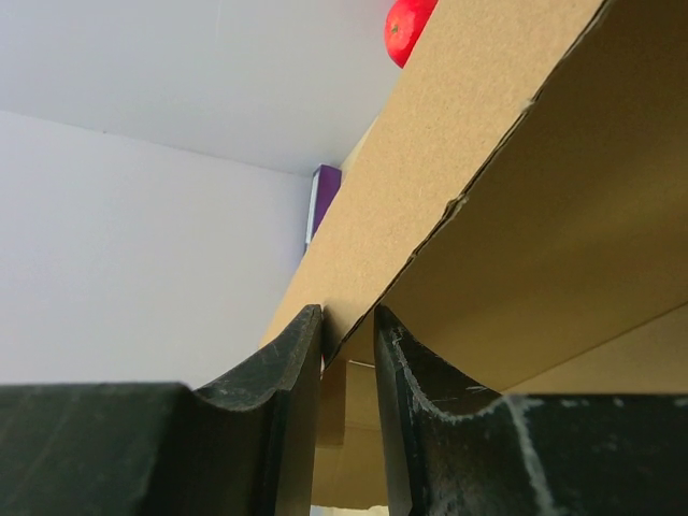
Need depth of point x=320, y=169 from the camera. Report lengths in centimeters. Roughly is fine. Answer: Approx. 72 centimeters
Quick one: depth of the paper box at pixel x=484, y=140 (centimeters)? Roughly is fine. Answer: Approx. 10 centimeters
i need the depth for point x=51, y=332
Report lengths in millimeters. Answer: Approx. 589 millimeters
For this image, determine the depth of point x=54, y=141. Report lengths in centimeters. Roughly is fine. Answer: Approx. 65 centimeters
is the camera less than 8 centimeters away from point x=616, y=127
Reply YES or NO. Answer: NO
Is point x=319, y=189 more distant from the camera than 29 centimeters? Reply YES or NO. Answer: YES
